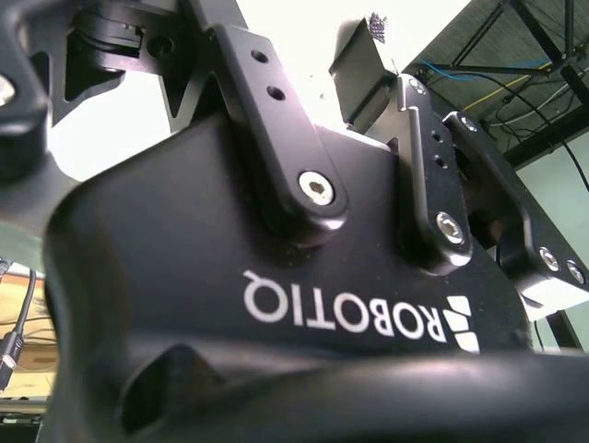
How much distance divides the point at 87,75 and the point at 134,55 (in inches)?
0.68

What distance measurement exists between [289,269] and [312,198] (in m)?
0.014

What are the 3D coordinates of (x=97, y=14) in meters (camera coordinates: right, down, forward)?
(-0.057, -0.059, 0.103)

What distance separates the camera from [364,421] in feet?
0.170

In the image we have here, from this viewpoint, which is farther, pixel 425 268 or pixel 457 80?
pixel 457 80

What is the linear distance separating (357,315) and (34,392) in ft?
6.080

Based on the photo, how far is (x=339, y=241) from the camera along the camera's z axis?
0.081 m

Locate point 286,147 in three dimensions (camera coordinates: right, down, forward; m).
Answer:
(-0.002, -0.016, 0.079)

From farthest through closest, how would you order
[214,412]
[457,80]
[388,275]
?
[457,80], [388,275], [214,412]

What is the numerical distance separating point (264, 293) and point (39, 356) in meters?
1.618

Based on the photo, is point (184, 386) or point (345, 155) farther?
point (345, 155)

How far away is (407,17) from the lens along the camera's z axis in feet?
0.835

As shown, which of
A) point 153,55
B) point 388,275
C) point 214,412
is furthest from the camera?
point 153,55

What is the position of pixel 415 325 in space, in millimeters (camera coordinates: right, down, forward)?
(26, 22, 78)

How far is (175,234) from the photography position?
0.212 ft

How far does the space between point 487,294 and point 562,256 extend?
0.042 meters

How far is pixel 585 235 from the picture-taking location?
1.404m

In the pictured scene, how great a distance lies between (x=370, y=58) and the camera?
0.528ft

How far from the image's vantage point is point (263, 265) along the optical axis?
0.069 metres

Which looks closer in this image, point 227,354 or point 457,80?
point 227,354

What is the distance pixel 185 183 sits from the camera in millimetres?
72

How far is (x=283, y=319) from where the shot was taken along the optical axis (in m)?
0.065

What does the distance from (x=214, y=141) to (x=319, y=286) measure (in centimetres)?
3.9
